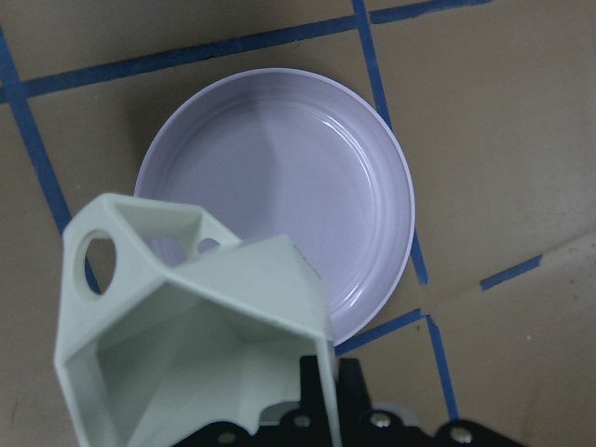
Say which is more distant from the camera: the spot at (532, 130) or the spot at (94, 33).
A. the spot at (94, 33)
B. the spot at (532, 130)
B
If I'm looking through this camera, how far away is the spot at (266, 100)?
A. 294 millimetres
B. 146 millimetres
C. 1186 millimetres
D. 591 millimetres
A
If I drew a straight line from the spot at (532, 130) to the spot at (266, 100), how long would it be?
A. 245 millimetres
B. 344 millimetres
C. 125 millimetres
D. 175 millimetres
A
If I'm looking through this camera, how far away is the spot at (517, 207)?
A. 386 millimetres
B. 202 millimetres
A
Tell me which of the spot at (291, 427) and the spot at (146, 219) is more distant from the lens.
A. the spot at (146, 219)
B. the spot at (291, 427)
A
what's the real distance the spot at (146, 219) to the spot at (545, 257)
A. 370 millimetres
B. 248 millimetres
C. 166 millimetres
A
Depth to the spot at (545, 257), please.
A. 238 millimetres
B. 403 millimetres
B
